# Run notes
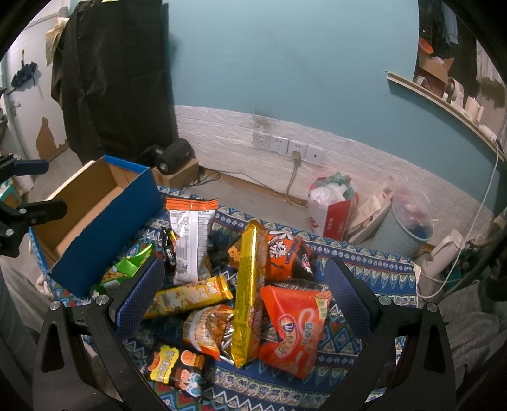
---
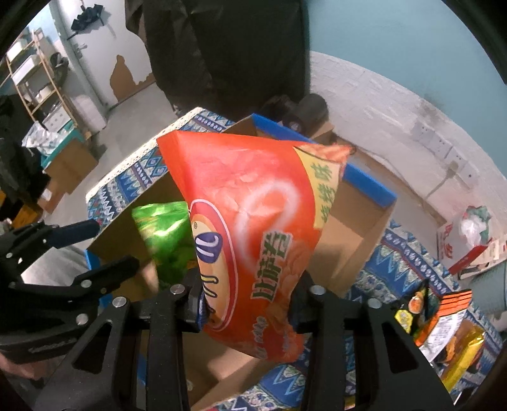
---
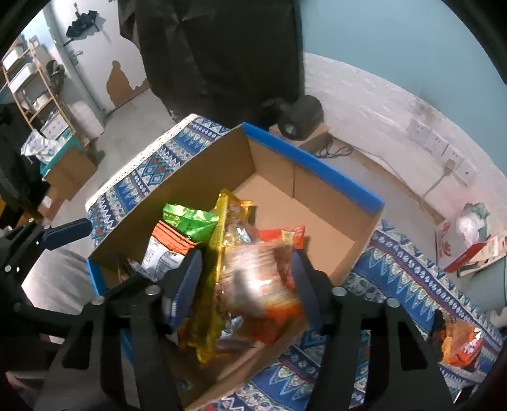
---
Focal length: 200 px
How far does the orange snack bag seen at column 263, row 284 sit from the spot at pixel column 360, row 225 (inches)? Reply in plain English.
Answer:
Around 6.0 inches, point to point.
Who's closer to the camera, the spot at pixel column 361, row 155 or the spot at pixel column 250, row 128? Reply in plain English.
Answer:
The spot at pixel column 250, row 128 is closest.
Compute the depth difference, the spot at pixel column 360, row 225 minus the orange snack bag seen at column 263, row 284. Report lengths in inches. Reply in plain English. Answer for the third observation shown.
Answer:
About 2.6 inches further away.
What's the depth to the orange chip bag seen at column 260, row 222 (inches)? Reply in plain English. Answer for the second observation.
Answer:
It's 2.6 inches away.
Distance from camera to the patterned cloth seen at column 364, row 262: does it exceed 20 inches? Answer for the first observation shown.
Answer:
Nope.
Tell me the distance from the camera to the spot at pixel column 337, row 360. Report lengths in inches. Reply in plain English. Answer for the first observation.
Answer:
It's roughly 8.5 inches from the lens.
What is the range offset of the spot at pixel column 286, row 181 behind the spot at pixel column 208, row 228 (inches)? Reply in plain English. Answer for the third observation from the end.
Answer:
Close to 25.4 inches.
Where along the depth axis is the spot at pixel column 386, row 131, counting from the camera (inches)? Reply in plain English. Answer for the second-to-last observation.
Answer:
Looks like 23.1 inches.
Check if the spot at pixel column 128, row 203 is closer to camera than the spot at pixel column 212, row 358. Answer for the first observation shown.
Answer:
Nope.
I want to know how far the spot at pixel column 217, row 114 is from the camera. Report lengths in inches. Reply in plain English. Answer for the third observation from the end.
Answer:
The depth is 34.6 inches.
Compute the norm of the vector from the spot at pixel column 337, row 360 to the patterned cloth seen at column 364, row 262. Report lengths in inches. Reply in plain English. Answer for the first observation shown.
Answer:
About 7.9 inches apart.
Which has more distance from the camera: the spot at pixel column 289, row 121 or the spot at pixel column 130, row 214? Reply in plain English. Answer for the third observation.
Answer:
That would be the spot at pixel column 289, row 121.
